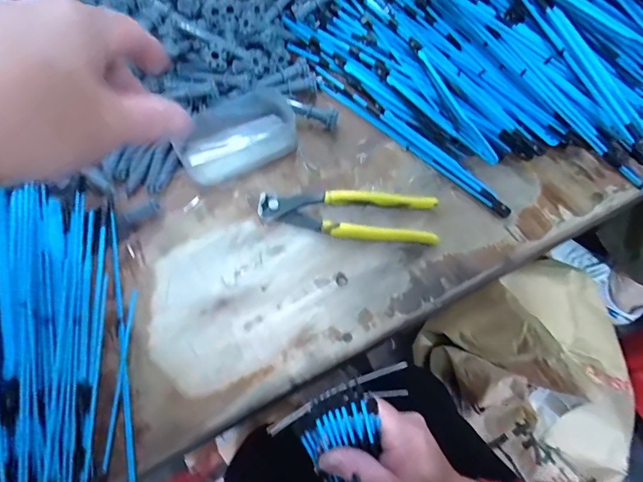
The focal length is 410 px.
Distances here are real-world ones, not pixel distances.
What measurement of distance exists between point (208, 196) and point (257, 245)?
0.077 meters

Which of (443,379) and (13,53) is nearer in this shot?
(13,53)

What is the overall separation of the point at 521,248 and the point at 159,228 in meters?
0.338

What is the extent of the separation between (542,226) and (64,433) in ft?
1.357

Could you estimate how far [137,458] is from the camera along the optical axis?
297 millimetres

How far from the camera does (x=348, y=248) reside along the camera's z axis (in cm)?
37.9

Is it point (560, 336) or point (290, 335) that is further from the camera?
point (560, 336)

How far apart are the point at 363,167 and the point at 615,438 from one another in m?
0.742

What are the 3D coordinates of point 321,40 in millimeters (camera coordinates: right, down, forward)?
(0, -234, 478)

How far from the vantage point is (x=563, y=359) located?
0.587 metres

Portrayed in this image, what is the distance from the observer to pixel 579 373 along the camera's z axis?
1.906ft

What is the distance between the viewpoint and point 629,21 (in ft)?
1.162

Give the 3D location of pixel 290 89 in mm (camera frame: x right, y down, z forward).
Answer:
(-35, -168, 455)

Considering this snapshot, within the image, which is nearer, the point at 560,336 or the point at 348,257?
the point at 348,257

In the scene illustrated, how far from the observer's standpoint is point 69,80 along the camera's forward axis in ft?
0.481

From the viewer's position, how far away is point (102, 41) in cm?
16.7

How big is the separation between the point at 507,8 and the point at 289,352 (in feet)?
1.295

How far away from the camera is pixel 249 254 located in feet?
1.232

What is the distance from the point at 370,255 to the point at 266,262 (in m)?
0.095

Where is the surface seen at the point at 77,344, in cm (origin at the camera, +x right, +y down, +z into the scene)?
(-18.1, 7.7, 30.5)

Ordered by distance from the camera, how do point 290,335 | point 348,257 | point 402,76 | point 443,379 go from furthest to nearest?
1. point 443,379
2. point 402,76
3. point 348,257
4. point 290,335

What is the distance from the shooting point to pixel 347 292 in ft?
1.171

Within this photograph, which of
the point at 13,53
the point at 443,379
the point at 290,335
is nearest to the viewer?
the point at 13,53
